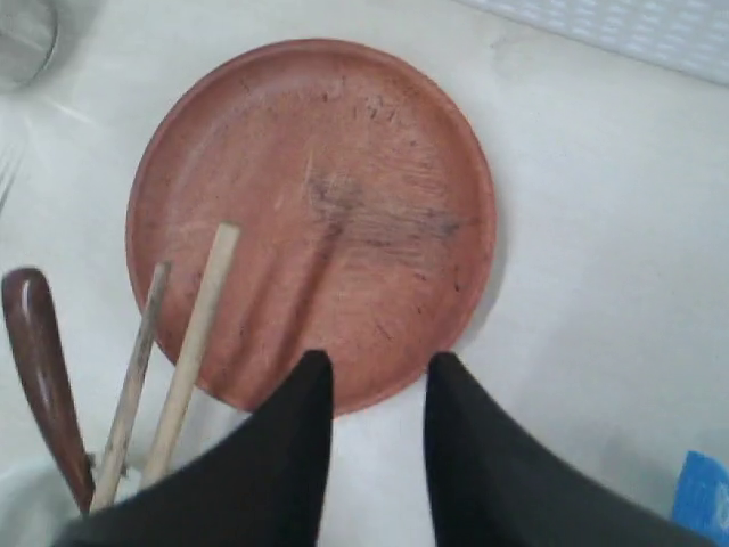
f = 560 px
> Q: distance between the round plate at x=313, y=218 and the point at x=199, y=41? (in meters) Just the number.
0.098
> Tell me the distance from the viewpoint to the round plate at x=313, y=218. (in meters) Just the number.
0.230
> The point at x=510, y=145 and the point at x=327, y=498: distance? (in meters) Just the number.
0.153
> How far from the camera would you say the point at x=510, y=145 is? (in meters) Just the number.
0.211
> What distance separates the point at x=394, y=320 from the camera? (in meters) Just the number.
0.212
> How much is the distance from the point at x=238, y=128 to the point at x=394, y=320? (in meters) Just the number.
0.106
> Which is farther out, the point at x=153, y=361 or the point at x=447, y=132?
point at x=153, y=361
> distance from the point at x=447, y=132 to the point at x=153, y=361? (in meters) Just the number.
0.157
